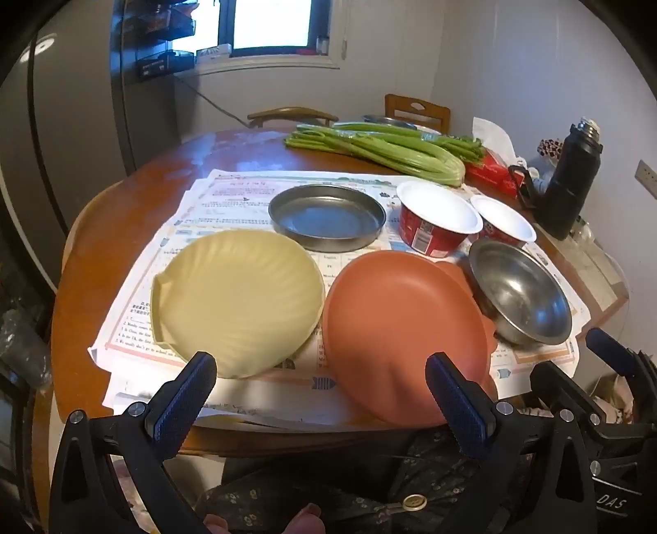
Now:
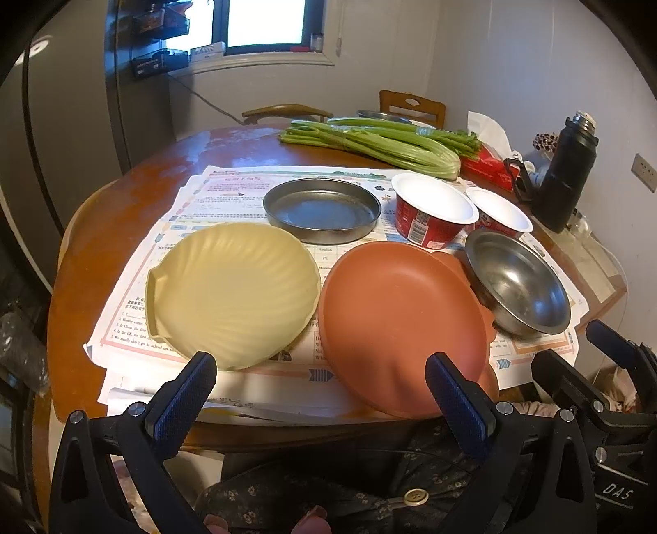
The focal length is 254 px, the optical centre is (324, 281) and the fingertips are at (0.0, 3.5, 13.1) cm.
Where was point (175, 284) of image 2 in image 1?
[180, 290]
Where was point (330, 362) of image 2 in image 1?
[333, 370]
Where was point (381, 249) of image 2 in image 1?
[385, 258]
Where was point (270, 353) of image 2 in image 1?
[274, 362]
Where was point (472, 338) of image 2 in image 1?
[473, 346]
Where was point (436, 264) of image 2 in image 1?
[439, 273]
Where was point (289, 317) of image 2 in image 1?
[293, 325]
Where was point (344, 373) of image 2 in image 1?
[346, 381]
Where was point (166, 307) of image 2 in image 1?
[171, 313]
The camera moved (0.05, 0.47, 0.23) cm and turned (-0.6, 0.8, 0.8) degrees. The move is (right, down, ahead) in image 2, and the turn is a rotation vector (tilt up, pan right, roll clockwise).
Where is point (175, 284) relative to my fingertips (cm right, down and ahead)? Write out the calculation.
Match in image 1: (180, 290)
Lens distortion: too large to triangulate
Estimated depth: about 19.8 cm
Right of the camera: about -13.2 cm
Down from the camera: about 0.3 cm
From the fingertips = (right, down, depth) - fingertips = (-13.2, 0.3, 19.8) - (0.0, 3.5, 13.1) = (-13.2, -3.2, 6.7) cm
Would the fingertips close on that exact spot? no
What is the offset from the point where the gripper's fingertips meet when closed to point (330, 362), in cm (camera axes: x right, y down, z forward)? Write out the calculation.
Match in image 1: (333, 370)
Lens distortion: small
Without the rotation = (333, 370) rotated by (0.6, -0.8, -0.8) degrees = (331, 367)
Shift in y = 367 - 362 = 5 px, too small to triangulate
Estimated depth: about 14.6 cm
Right of the camera: about 0.4 cm
Down from the camera: about 4.9 cm
From the fingertips = (right, down, depth) - fingertips = (0.4, 4.9, 14.6) - (0.0, 3.5, 13.1) = (0.4, 1.4, 1.5) cm
Would the fingertips close on that exact spot? maybe
